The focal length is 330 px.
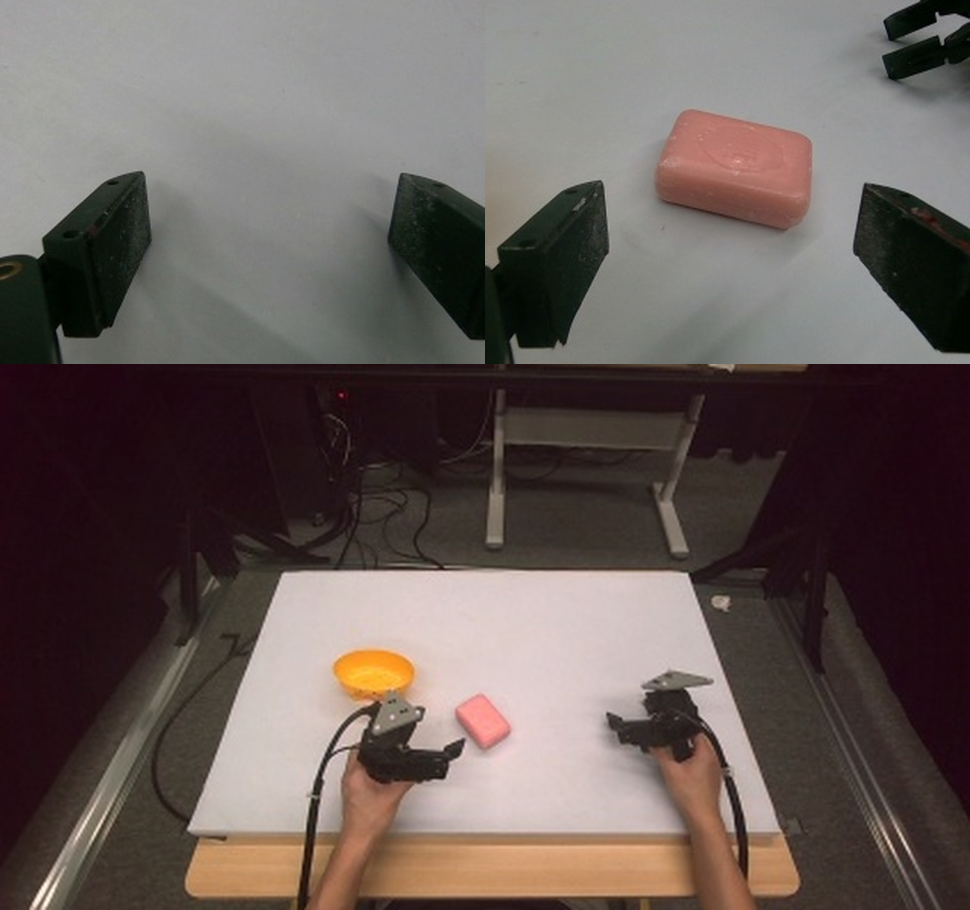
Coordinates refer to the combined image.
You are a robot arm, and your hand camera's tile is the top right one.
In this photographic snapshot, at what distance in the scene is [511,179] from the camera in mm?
168

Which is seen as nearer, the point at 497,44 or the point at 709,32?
the point at 497,44

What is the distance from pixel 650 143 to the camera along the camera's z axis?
201 mm

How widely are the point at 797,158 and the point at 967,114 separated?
0.632 ft

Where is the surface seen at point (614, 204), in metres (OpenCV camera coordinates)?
(-0.060, 0.012, 0.170)

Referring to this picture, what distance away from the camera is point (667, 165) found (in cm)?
15.8

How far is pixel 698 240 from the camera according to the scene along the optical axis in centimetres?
16.5

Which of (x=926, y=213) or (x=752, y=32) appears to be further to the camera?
(x=752, y=32)

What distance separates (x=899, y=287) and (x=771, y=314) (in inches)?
3.09

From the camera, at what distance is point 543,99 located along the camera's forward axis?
211 mm

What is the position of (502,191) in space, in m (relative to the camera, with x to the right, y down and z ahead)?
(-0.118, 0.005, 0.162)

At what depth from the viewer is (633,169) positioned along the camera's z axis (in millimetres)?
187

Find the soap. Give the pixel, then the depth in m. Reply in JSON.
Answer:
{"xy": [735, 165], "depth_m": 0.163}

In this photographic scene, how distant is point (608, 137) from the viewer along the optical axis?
19.9 cm

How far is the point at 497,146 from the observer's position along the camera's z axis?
180 millimetres

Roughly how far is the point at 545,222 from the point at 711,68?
0.221 metres

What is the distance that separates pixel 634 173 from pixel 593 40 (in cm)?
15.1

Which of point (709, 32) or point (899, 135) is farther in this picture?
point (709, 32)
